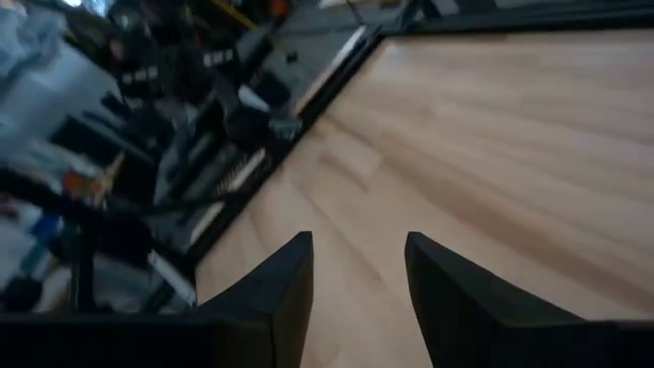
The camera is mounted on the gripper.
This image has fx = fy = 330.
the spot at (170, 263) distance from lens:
750 mm
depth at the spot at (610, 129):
309 mm
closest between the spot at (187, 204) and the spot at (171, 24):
The spot at (171, 24)
